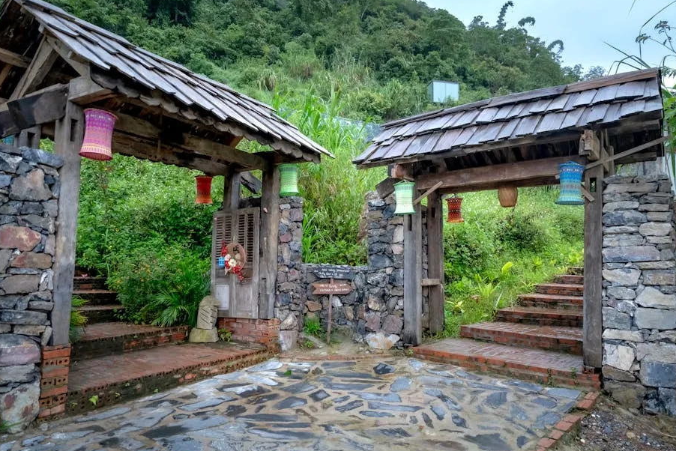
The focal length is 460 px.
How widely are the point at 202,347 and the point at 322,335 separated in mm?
2013

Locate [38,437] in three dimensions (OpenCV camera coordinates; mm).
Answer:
(-2554, 1806, 3901)

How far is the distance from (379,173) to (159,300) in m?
6.74

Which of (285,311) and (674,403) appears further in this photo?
(285,311)

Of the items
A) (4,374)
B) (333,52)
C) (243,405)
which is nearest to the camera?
(4,374)

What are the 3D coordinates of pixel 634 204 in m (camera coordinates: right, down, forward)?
(3.47, -0.24, 5.37)

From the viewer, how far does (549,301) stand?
8.59 m

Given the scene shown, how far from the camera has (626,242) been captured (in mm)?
5387

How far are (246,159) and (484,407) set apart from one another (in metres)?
4.68

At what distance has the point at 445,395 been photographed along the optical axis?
5262mm

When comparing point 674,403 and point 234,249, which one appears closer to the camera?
point 674,403

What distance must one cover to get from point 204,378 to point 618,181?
5.65m

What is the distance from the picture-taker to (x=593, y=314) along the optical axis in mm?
5574

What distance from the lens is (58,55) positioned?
16.7 feet

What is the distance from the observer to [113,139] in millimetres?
5853

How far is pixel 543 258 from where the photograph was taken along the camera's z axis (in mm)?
11591

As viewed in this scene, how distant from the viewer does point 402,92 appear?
69.3 feet

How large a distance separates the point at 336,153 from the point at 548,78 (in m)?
23.6

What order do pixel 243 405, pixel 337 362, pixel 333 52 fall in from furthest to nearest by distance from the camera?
pixel 333 52
pixel 337 362
pixel 243 405

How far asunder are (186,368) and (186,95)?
3.27 meters

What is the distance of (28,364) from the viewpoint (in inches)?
162

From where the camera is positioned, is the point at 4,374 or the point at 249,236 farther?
the point at 249,236

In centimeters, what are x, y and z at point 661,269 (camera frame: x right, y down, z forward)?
(364, 49, 516)
